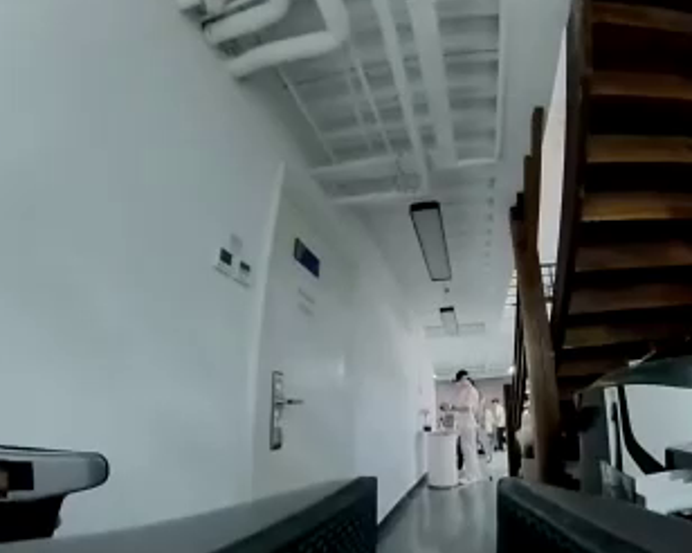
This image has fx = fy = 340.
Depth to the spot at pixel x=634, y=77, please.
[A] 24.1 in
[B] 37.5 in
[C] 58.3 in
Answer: B
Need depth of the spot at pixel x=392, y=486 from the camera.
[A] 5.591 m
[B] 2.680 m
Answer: B
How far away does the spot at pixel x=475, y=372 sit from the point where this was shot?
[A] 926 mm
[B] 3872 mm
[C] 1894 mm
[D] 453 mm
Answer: B
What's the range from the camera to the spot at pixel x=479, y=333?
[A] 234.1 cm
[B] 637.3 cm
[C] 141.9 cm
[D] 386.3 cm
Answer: D
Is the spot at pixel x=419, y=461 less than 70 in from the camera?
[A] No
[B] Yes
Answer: A
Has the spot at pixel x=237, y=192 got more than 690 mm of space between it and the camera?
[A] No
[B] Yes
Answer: B
